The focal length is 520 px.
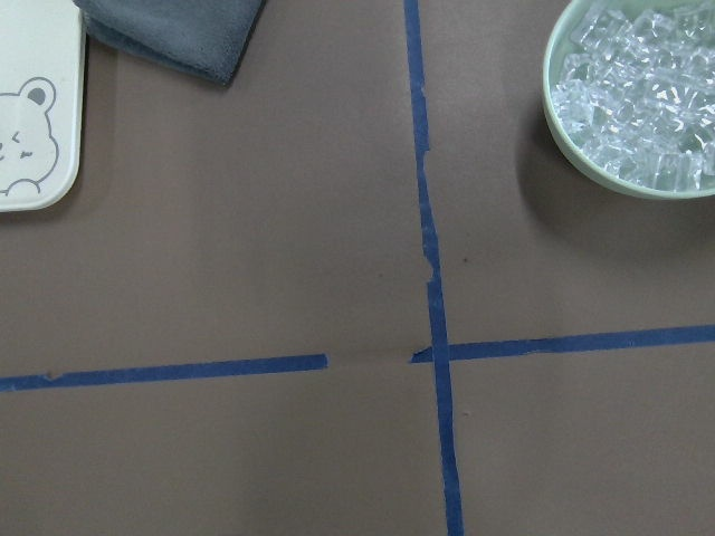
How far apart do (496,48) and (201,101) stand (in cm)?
20.7

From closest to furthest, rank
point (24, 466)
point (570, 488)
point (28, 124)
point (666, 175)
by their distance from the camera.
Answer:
point (666, 175) → point (570, 488) → point (24, 466) → point (28, 124)

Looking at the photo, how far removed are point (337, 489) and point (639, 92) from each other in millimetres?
296

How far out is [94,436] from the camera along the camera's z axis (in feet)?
1.136

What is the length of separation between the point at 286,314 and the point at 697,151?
0.259m

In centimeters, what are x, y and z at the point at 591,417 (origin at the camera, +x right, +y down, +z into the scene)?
(13.9, 9.0, 30.8)

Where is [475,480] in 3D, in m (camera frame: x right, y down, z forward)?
(0.070, 0.130, 0.312)

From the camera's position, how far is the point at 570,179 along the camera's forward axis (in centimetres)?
32.8

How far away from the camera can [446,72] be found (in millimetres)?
347

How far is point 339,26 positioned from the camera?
0.362m

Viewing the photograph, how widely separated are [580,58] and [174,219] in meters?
0.277

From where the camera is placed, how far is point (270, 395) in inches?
13.18

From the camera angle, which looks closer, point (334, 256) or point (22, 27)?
point (334, 256)

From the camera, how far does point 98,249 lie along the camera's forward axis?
0.363 metres

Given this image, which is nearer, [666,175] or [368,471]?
[666,175]

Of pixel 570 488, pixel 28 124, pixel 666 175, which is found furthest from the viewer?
pixel 28 124

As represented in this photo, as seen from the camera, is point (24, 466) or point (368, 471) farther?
point (24, 466)

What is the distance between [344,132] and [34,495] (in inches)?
12.71

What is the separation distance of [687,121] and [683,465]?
197 millimetres

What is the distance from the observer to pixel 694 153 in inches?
11.14

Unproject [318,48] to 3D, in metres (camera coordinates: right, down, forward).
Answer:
(-0.028, -0.153, 0.362)

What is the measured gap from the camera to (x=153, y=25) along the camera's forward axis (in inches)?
14.17

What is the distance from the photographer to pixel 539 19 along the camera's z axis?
34.4 cm
